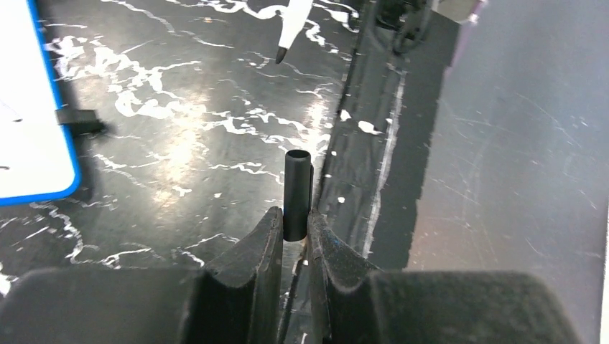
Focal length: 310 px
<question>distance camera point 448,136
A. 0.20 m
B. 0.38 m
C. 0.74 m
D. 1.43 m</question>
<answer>B</answer>
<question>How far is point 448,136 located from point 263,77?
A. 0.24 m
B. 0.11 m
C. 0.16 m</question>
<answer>A</answer>
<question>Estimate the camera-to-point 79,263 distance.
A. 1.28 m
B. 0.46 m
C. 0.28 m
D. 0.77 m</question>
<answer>C</answer>
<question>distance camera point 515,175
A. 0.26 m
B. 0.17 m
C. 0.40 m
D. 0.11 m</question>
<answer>C</answer>
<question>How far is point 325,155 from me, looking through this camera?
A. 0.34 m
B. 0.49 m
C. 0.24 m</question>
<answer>A</answer>
